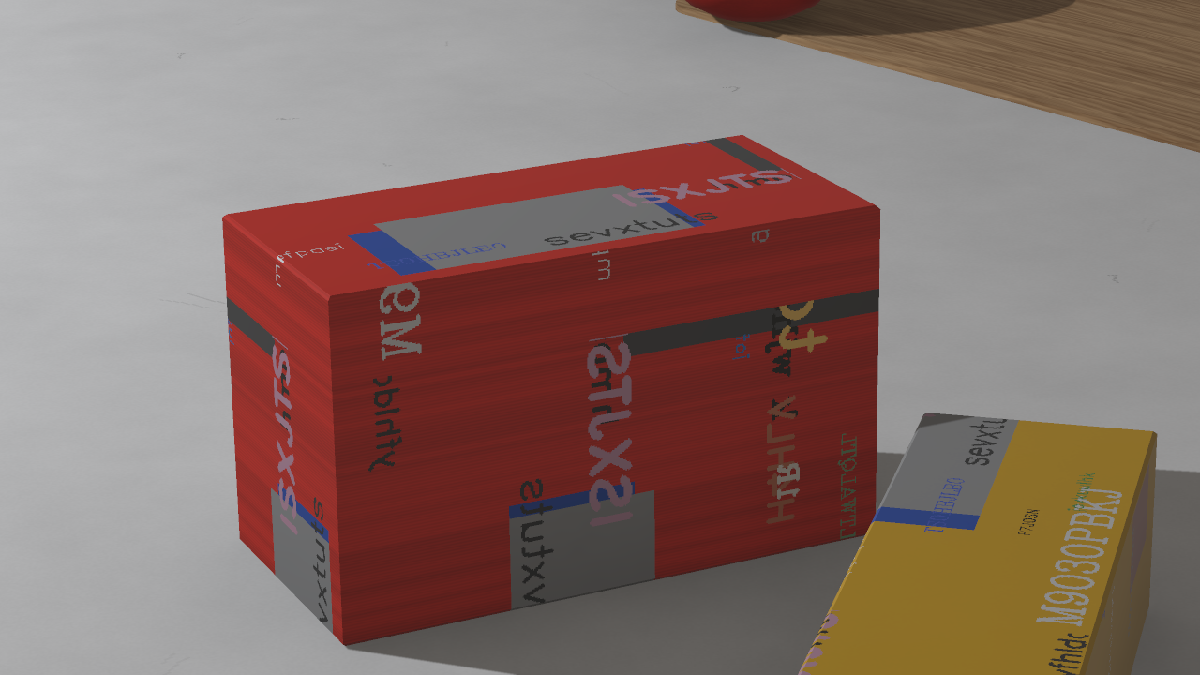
- From where this photo was taken, how far away is the box seen at 551,381? Give it in millimeters.
= 672
- Distance of the box seen at 551,381 relative to point 409,97? Give it in millimeters.
= 390
- For this image, determine the depth of point 595,184. Give it in millimeters.
= 711
- How much distance lies between point 513,328 and point 1013,13, point to point? Give it in millimeters.
= 502
- Estimate how far from the lens point 993,577 is. Give it in millimeters.
= 602
